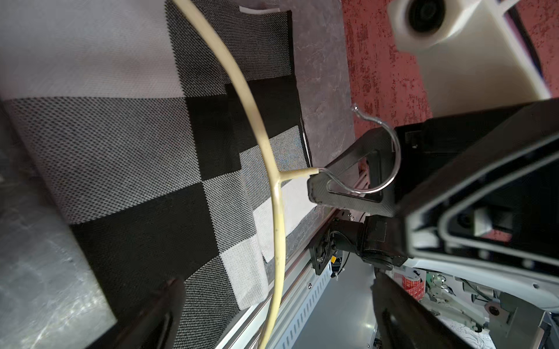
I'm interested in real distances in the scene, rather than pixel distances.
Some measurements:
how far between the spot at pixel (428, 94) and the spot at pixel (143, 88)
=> 213 mm
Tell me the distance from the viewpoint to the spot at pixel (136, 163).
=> 161 mm
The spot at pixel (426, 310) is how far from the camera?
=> 69 mm
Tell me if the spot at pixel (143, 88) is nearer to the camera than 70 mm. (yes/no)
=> No
